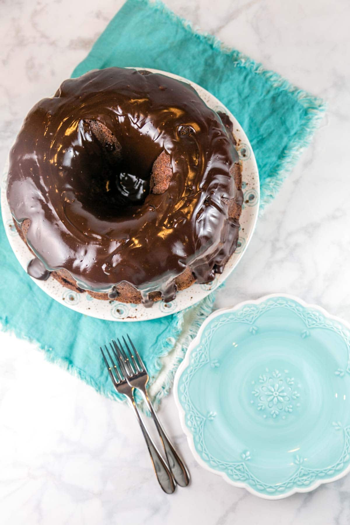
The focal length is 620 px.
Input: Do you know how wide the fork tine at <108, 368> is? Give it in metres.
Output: The real width of the fork tine at <108, 368> is roughly 0.004 metres.
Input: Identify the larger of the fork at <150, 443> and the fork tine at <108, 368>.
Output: When sizing up the fork at <150, 443> and the fork tine at <108, 368>, the larger one is the fork.
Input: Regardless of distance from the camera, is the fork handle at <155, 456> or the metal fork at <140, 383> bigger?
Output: Taking the fork handle at <155, 456> and the metal fork at <140, 383> at their real sizes, the bigger is the metal fork.
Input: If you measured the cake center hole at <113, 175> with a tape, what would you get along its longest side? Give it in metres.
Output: End to end, the cake center hole at <113, 175> spans about 0.100 metres.
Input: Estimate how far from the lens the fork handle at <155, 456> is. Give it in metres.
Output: The fork handle at <155, 456> appears at a camera distance of 0.699 metres.
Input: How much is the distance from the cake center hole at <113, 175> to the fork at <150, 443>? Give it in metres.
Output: The real-world distance between the cake center hole at <113, 175> and the fork at <150, 443> is approximately 0.300 metres.
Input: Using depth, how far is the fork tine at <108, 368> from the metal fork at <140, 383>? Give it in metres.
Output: The distance separating the fork tine at <108, 368> and the metal fork at <140, 383> is roughly 0.039 metres.
